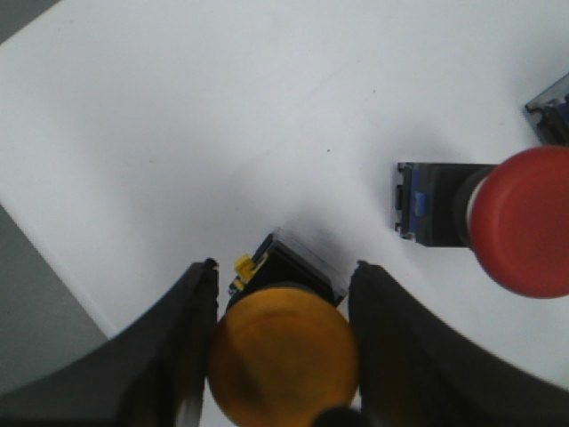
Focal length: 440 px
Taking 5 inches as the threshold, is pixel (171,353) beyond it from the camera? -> no
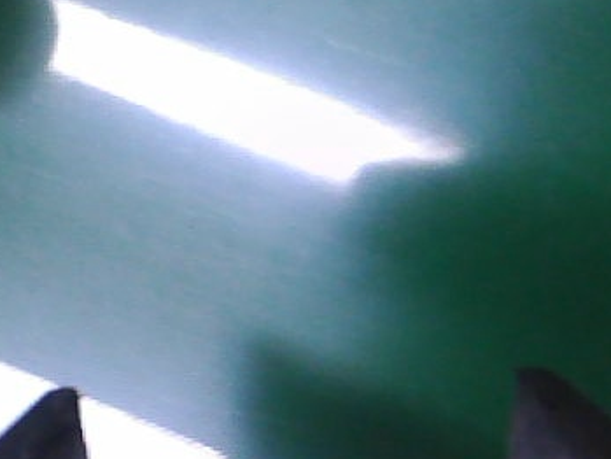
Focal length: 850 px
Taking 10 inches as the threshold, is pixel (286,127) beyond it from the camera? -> no
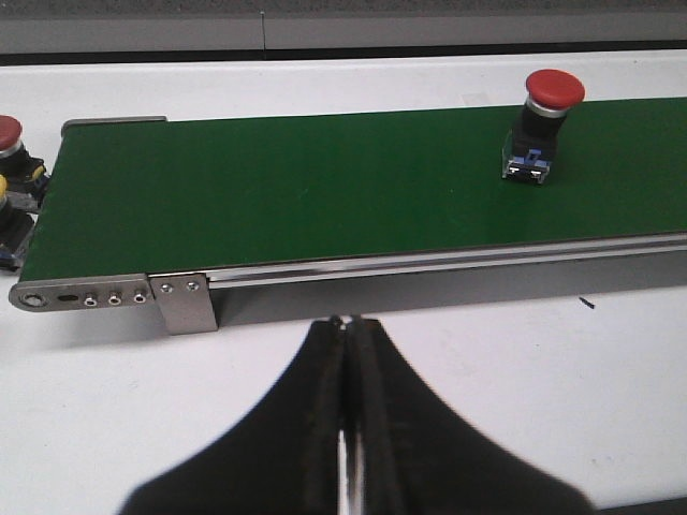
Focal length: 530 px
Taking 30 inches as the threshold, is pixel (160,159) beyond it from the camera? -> no
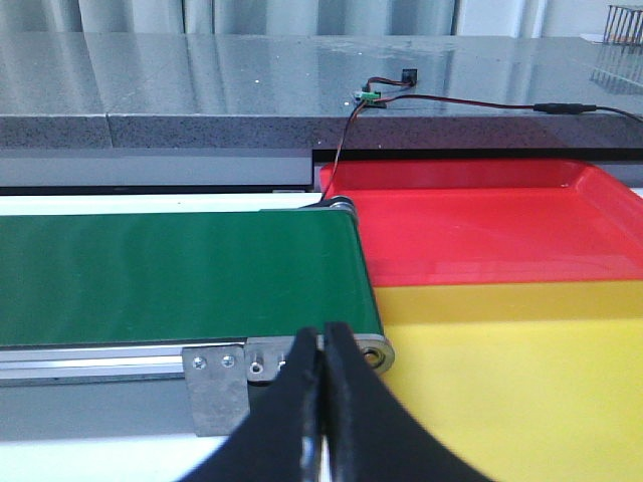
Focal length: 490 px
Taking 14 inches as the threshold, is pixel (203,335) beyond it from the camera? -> no
